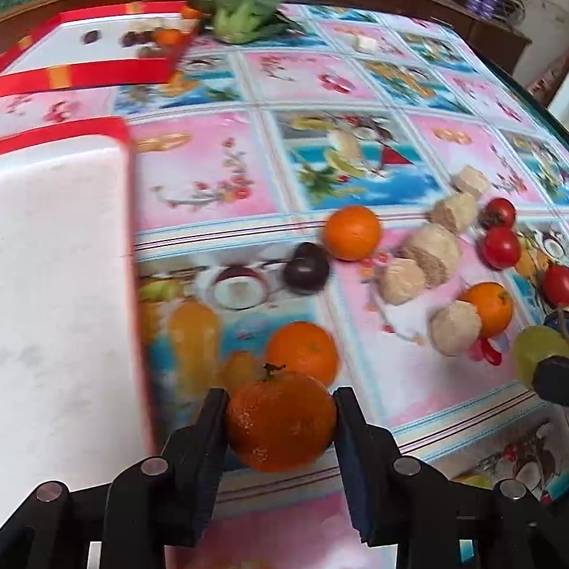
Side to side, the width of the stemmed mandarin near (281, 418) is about 3.2 centimeters.
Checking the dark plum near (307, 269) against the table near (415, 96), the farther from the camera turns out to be the table.
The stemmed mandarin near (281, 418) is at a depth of 9.8 centimeters.
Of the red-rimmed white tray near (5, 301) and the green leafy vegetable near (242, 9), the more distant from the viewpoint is the green leafy vegetable.
